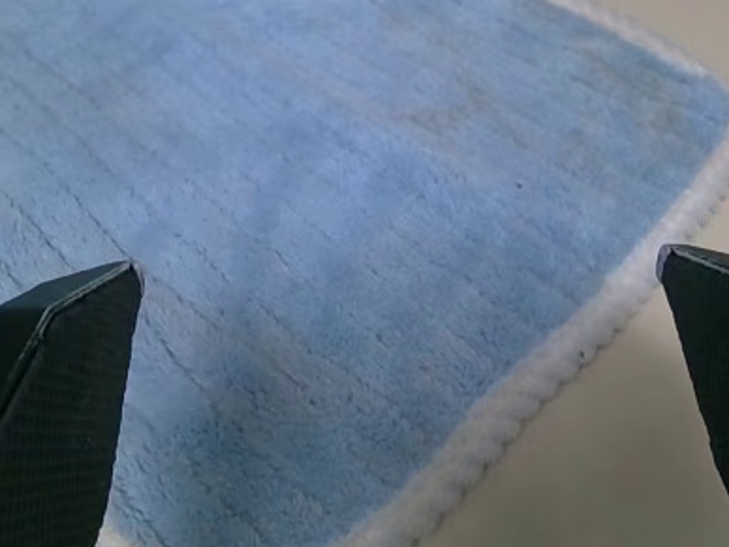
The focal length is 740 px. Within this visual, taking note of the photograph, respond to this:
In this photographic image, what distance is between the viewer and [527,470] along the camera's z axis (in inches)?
5.38

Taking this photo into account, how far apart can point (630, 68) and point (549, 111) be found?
3.7 centimetres

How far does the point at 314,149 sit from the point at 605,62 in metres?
0.10

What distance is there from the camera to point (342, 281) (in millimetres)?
156

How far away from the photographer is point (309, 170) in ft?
0.58

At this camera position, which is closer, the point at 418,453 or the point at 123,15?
the point at 418,453

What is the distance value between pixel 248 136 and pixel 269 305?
2.07 inches

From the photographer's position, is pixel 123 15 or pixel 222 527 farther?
pixel 123 15

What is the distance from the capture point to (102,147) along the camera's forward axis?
6.87 inches

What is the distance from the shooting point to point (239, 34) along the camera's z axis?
0.691 feet

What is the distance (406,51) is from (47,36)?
0.10 meters

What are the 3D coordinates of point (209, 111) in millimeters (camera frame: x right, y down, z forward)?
(-40, -42, 187)

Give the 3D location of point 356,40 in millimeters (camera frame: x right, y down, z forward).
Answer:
(-3, -68, 212)

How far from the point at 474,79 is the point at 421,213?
5.5 centimetres

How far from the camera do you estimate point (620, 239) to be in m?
0.17

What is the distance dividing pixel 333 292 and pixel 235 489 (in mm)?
45

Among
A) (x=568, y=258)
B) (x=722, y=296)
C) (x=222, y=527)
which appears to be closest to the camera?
(x=722, y=296)

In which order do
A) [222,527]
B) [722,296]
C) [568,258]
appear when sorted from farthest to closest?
[568,258] → [222,527] → [722,296]

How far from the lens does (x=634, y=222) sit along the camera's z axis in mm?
176

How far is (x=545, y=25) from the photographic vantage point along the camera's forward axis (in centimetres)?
22.6

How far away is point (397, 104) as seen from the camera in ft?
0.64

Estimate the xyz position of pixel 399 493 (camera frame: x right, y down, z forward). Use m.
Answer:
(0.006, 0.038, 0.131)

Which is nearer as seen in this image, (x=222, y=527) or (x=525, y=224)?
(x=222, y=527)
